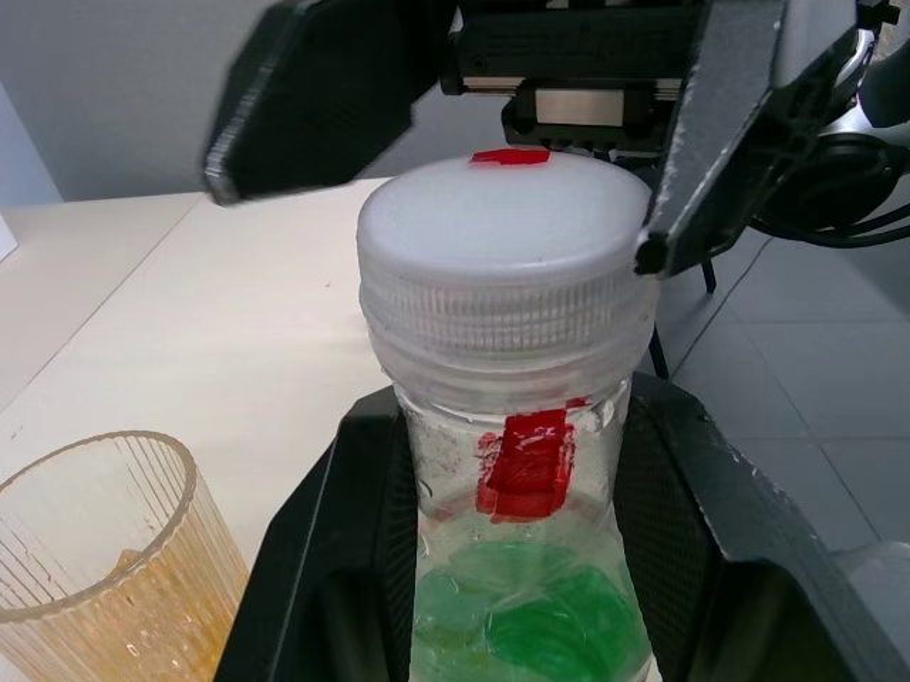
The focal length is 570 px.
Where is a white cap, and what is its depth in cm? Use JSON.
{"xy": [506, 304], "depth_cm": 5.7}
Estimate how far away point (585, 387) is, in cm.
6.4
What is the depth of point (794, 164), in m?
0.08
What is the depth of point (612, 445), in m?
0.07
